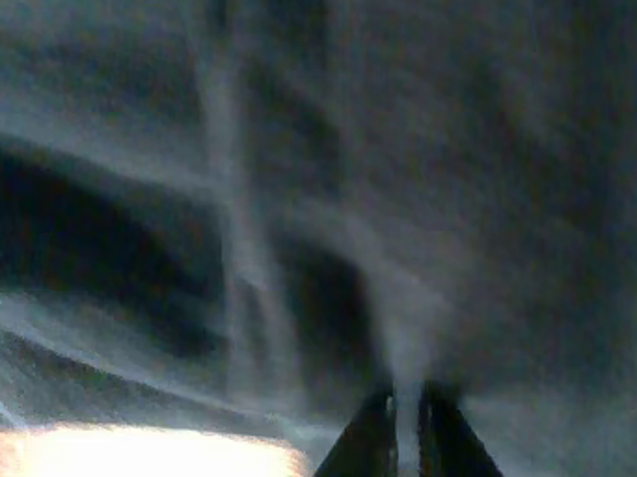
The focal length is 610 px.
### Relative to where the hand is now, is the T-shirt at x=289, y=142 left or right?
Left.

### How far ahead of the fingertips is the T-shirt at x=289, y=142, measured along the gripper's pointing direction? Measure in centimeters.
1.2 cm.

